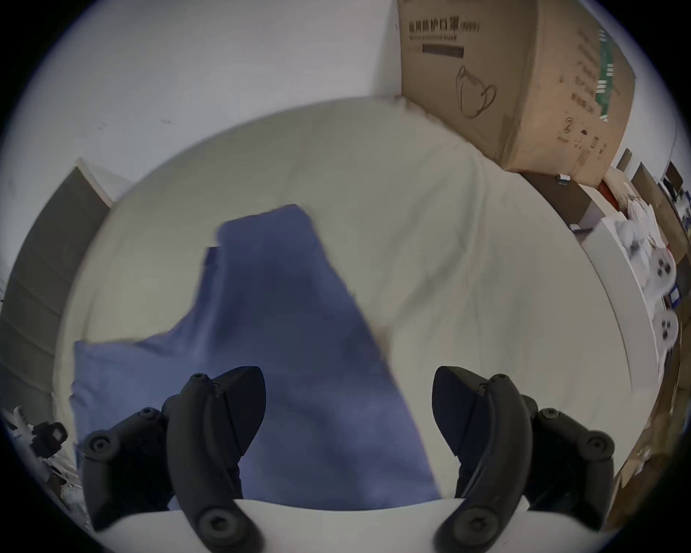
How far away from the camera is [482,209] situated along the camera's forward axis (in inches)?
8.87

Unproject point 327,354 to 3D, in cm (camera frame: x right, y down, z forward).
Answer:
(-1.5, 6.1, 15.7)

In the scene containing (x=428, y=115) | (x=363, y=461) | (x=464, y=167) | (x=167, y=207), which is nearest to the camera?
(x=363, y=461)

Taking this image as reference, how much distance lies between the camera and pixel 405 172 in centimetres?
27.3

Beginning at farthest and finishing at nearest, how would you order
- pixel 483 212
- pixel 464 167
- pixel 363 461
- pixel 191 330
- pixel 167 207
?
1. pixel 167 207
2. pixel 464 167
3. pixel 483 212
4. pixel 191 330
5. pixel 363 461

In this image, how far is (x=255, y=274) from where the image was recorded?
198 millimetres

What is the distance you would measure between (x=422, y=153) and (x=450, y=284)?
0.828 feet

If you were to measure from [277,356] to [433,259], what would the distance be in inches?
6.68

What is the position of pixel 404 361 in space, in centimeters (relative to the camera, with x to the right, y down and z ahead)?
(4.6, 6.6, 15.1)

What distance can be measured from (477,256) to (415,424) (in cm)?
17.1

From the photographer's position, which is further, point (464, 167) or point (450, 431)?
point (464, 167)

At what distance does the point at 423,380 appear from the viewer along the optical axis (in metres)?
0.141

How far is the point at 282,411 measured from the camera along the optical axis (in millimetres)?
138

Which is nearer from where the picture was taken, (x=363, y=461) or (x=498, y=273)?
(x=363, y=461)

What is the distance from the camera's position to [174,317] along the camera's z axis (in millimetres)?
189

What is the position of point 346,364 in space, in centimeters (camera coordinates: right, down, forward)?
(0.1, 6.7, 15.1)

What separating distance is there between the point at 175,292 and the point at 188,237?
97 millimetres

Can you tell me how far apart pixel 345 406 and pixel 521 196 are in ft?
1.228

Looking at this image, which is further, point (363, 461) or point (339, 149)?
point (339, 149)

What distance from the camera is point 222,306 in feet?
0.593

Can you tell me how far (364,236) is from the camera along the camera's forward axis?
21.7 cm

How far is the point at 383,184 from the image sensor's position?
0.855 feet

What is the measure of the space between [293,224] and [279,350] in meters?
0.132
